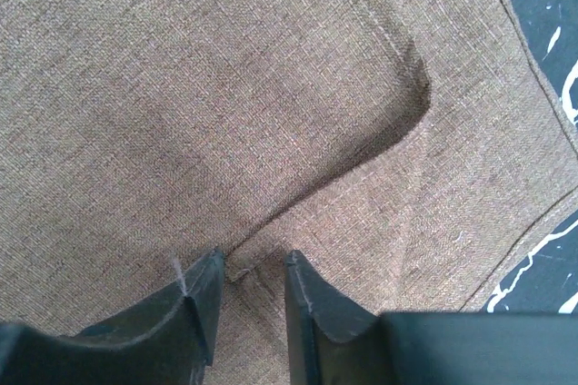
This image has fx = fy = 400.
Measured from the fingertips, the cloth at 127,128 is 0.064 m away.
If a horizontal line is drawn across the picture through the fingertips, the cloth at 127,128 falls above it.
